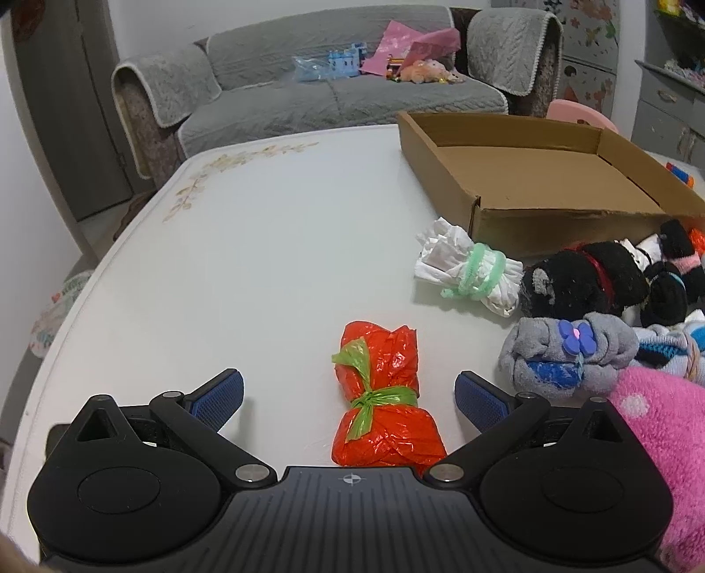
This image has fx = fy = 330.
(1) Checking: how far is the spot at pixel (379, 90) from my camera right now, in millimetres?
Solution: It's roughly 959 millimetres from the lens.
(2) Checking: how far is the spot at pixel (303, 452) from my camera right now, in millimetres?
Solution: It's roughly 156 millimetres from the lens.
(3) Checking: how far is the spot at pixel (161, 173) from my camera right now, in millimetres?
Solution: It's roughly 1074 millimetres from the lens.
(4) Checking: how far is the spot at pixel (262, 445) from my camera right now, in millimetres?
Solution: It's roughly 160 millimetres from the lens.
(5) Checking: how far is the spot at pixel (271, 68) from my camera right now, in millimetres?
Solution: It's roughly 1224 millimetres from the lens.
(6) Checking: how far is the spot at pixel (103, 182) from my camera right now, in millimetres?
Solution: It's roughly 1533 millimetres from the lens.
